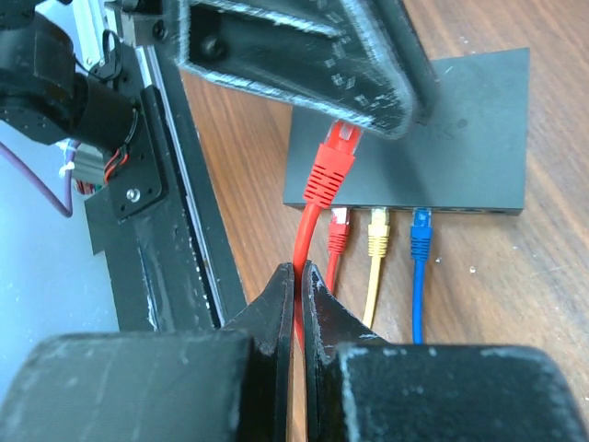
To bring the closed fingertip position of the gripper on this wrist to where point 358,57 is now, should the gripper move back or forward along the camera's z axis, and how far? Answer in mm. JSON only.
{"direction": "back", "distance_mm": 42}

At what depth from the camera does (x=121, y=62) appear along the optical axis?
0.404 meters

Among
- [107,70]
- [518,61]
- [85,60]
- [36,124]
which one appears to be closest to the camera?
[518,61]

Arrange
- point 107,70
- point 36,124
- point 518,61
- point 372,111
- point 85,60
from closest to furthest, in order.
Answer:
point 372,111 → point 518,61 → point 36,124 → point 107,70 → point 85,60

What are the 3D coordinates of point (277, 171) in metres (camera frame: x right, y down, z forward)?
(-0.021, -0.047, 0.308)

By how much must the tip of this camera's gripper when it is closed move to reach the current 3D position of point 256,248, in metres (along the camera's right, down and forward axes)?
(-0.037, 0.000, 0.158)

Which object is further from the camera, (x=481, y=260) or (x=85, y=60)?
(x=85, y=60)

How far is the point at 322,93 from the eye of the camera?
0.118 meters

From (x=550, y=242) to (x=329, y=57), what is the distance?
0.189 metres

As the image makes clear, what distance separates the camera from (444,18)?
0.865 ft

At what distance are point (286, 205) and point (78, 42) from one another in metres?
0.394

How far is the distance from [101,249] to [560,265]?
406 mm

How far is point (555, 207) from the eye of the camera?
220 millimetres

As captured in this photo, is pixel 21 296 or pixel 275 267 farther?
pixel 21 296

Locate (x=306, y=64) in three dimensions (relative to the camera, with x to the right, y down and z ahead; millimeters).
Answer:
(2, -52, 117)

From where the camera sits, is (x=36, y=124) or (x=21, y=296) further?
(x=21, y=296)

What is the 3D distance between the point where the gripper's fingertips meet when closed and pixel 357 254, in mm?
127

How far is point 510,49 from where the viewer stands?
24.2 cm

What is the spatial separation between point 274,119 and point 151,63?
18.0 centimetres

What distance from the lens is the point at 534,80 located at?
0.766 feet

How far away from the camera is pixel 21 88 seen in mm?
264

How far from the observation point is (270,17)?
0.113 metres

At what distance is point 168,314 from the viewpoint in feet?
1.101

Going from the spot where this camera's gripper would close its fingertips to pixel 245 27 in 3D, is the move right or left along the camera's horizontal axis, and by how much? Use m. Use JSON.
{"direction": "left", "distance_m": 0.018}

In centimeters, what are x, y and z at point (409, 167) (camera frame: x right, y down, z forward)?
(7.0, -3.9, 23.6)

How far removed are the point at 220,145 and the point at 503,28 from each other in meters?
0.242

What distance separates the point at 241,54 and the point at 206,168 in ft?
0.757
